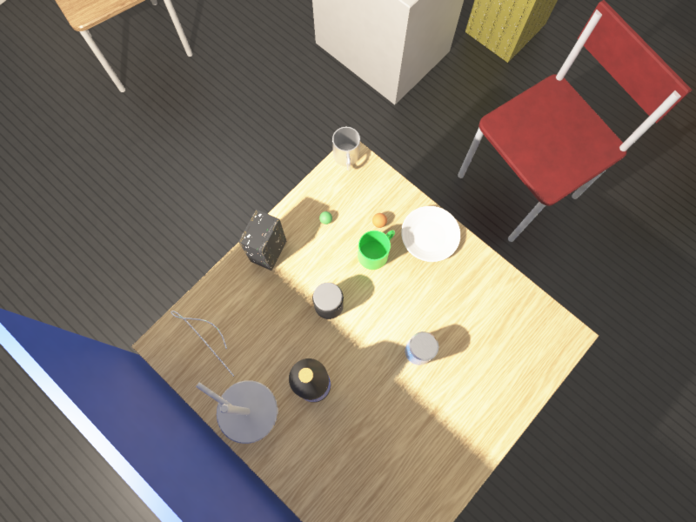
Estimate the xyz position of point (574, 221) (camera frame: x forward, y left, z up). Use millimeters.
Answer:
(2482, -1044, 182)

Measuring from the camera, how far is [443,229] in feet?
5.079

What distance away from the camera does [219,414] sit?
138.8 centimetres

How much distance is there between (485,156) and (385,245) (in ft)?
4.244

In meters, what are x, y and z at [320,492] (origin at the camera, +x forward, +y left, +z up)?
(1.348, 0.069, -0.580)

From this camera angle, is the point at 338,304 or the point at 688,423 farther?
the point at 688,423

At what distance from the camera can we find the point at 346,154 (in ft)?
5.031

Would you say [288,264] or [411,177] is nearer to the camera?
[288,264]

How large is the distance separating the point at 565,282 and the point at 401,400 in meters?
1.313

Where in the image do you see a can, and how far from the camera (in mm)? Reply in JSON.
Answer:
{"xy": [421, 348], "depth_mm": 1344}

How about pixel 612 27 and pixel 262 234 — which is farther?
pixel 612 27

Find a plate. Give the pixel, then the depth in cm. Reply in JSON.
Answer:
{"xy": [431, 233], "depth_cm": 154.4}

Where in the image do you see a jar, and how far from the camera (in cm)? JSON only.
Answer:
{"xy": [328, 300], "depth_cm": 137.4}

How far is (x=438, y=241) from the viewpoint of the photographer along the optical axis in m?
1.537

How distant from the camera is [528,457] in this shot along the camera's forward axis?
2.185 m

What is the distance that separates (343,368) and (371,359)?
0.078 m

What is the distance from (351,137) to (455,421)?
0.846 meters

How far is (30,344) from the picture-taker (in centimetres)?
90.2

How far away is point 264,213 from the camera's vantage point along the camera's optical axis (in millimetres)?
1375

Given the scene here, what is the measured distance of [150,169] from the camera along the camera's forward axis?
8.370ft
